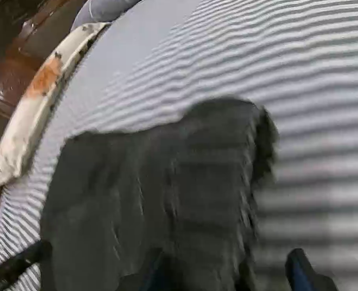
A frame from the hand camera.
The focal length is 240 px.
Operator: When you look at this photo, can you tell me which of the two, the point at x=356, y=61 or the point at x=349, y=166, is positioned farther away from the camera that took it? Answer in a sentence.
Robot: Between the point at x=349, y=166 and the point at x=356, y=61, the one that lies farther from the camera is the point at x=356, y=61.
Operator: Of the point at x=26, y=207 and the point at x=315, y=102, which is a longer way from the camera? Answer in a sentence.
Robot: Of the point at x=26, y=207 and the point at x=315, y=102, the more remote from the camera is the point at x=26, y=207.
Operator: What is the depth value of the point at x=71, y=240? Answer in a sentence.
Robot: The image puts the point at x=71, y=240 at a depth of 24.2cm.
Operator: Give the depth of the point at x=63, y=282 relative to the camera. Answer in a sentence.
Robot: The distance between the lens and the point at x=63, y=282 is 22.4cm.
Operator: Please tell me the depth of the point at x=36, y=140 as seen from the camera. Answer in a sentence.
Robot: The point at x=36, y=140 is at a depth of 62.3cm.
